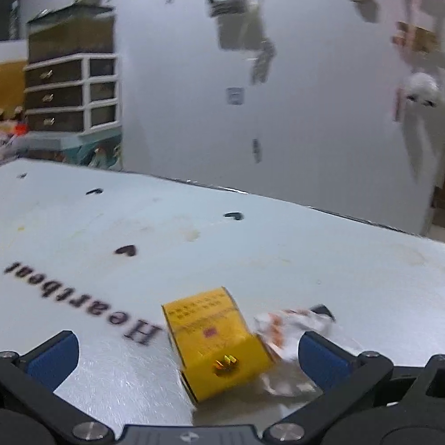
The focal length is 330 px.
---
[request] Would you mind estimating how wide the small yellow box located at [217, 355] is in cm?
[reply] 5.1 cm.
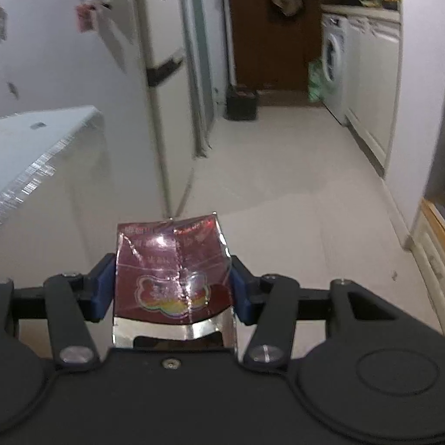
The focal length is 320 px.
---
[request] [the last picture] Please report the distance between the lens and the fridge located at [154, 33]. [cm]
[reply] 109.2 cm.
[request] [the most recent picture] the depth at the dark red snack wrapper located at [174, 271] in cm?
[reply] 12.5 cm.
